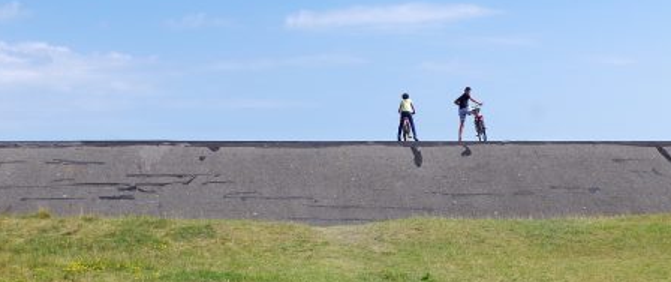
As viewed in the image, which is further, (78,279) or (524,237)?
(524,237)

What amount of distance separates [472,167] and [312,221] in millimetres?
5784

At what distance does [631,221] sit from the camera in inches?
842

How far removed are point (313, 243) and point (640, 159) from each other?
12164 millimetres

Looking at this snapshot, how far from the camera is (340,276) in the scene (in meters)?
16.1

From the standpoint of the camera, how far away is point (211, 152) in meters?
27.3

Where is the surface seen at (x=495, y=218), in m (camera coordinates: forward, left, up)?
(22.83, -3.75, -1.81)

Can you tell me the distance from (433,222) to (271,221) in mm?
3885

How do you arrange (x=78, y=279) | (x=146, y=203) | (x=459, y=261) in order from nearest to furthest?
1. (x=78, y=279)
2. (x=459, y=261)
3. (x=146, y=203)

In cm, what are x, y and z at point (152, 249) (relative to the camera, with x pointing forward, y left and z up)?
(1838, 343, -203)

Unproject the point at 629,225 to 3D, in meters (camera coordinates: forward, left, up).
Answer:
(20.65, -6.28, -1.80)

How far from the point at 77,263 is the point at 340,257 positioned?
4.81 meters

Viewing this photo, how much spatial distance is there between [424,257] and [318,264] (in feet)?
7.00

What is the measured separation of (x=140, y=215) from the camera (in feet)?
75.9

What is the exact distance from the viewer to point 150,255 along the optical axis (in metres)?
17.8

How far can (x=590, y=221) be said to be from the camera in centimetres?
2151

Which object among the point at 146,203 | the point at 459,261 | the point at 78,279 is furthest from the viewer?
the point at 146,203

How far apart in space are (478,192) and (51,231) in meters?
10.7

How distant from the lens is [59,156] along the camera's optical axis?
27.1m

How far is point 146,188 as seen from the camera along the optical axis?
2499cm

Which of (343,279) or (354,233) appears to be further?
(354,233)

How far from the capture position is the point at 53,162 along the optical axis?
1050 inches

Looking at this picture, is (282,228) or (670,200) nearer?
(282,228)
